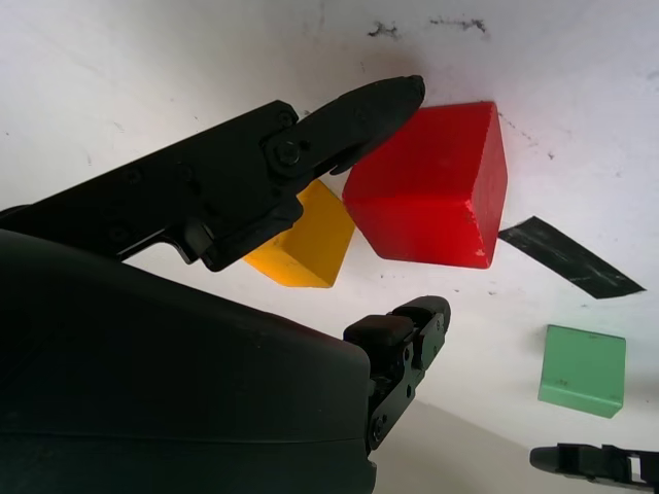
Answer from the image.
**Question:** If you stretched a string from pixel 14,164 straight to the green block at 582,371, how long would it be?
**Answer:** around 54.1 centimetres

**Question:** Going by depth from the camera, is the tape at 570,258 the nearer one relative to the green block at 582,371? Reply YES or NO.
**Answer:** YES

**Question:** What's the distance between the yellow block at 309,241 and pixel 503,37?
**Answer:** around 13.3 centimetres

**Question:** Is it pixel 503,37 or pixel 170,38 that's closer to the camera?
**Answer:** pixel 503,37

